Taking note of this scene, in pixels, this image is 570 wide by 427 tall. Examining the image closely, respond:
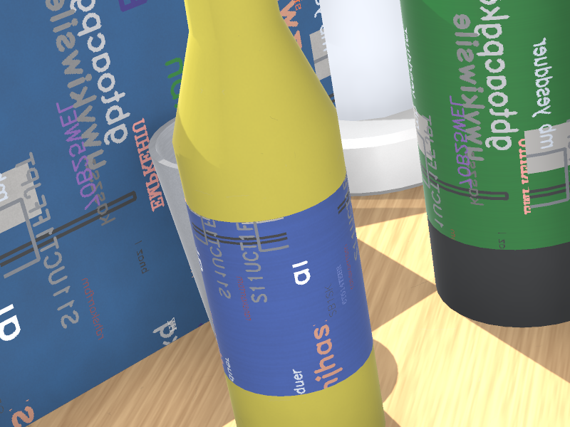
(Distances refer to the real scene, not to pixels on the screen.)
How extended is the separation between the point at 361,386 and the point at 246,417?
0.153ft

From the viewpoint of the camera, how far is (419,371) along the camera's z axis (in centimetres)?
53.7

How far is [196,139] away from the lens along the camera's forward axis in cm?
43.0

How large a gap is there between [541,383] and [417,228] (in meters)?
0.149

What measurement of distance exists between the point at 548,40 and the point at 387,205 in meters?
0.200

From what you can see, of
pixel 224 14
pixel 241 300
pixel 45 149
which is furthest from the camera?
pixel 45 149

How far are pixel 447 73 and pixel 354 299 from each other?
4.17 inches

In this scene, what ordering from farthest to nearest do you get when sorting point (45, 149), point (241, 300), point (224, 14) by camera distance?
point (45, 149)
point (241, 300)
point (224, 14)

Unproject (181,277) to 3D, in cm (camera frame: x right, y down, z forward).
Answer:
(-4.8, 3.0, 58.1)

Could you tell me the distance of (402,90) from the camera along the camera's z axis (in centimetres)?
68.7

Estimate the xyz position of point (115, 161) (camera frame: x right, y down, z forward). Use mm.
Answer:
(-73, -23, 540)

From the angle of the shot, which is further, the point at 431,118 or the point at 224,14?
the point at 431,118

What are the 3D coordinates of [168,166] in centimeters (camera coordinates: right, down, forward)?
(-4.7, -1.9, 50.7)

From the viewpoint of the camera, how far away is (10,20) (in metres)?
0.490

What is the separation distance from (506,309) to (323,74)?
14.4cm

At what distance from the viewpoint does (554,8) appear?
0.485m

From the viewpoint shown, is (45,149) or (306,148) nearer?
(306,148)

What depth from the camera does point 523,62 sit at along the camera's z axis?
49.4cm

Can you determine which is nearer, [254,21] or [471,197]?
[254,21]

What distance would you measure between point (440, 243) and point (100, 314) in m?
0.155

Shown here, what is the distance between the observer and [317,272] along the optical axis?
0.448 metres

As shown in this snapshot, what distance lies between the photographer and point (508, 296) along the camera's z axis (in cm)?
54.7

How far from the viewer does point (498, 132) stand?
1.673 feet
